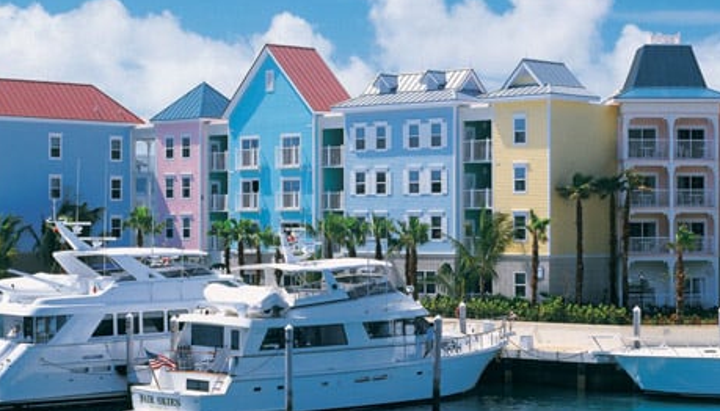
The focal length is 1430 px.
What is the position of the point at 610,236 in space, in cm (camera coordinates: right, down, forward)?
(1119, 136, 6331)

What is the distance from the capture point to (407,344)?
1835 inches

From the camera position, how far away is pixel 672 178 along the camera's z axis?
205 feet

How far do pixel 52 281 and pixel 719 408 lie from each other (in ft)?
73.7

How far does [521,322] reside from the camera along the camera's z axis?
57.4 m

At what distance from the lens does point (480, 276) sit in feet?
203

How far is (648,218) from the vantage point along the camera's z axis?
209 feet

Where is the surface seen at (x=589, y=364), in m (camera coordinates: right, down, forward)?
(7.77, 5.41, 48.17)

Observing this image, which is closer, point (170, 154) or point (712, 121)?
point (712, 121)

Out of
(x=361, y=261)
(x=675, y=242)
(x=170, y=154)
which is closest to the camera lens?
(x=361, y=261)

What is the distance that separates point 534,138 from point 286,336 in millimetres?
23174

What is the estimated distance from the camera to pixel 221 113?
255 ft

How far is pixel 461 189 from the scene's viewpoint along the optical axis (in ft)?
214

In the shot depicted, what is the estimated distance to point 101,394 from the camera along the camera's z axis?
4685 cm

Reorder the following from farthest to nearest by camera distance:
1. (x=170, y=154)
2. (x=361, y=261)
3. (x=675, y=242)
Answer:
(x=170, y=154) → (x=675, y=242) → (x=361, y=261)

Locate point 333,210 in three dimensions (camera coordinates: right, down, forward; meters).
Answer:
(-1.31, 0.27, 70.48)

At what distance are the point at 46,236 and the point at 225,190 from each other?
9.59m

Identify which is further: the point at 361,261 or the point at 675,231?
the point at 675,231

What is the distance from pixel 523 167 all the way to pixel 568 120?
114 inches

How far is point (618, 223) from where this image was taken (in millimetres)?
63603

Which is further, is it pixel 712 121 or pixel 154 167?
pixel 154 167

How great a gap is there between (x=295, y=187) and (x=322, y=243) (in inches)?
200

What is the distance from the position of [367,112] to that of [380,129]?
1068 millimetres
